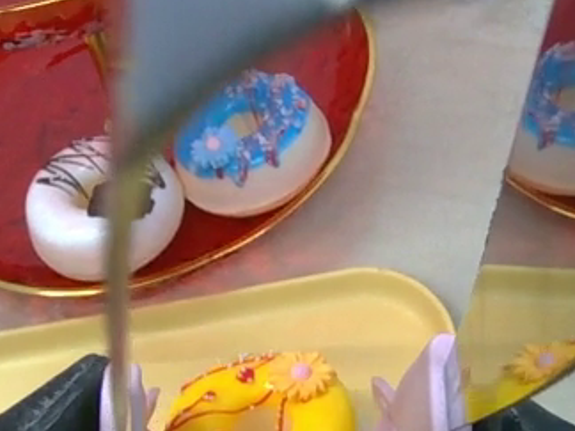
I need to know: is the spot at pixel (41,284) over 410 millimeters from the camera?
no
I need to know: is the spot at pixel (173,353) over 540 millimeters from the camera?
no
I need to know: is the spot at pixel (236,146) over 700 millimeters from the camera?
no
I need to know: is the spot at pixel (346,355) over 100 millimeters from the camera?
yes
